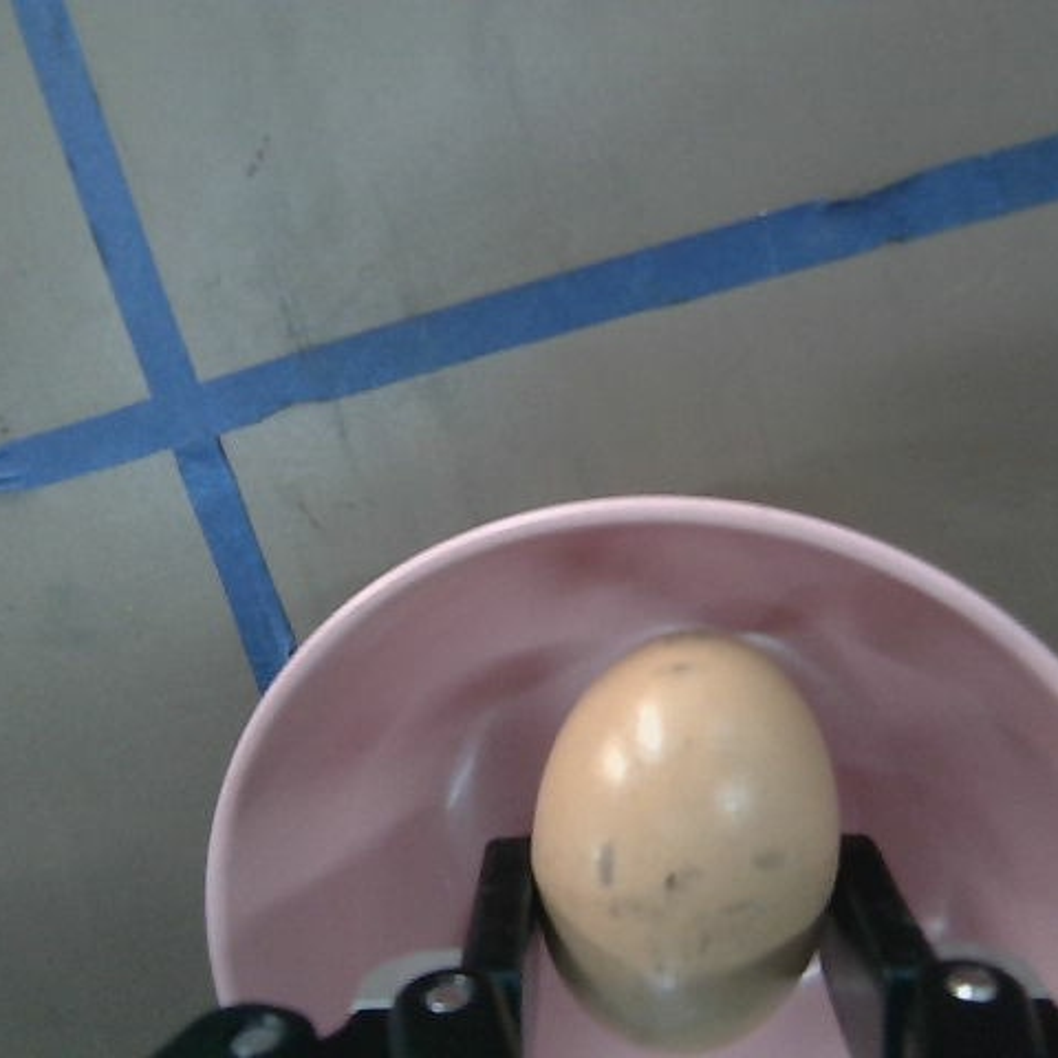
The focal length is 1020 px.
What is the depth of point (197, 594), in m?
0.199
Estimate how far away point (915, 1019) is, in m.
0.110
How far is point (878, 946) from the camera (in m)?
0.124
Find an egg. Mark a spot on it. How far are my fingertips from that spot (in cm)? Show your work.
Where the fingertips would meet: pixel (675, 898), depth ≈ 16.0 cm
Egg: pixel (686, 827), depth ≈ 12.9 cm
Ahead = object depth − fingertip depth = 12.9 − 16.0 = -3.1 cm
Right of the fingertips ≈ -0.1 cm
Down from the fingertips ≈ -2.1 cm
Distance = √(ahead² + right² + down²) = √((-3.1)² + (-0.1)² + (-2.1)²) = 3.7 cm
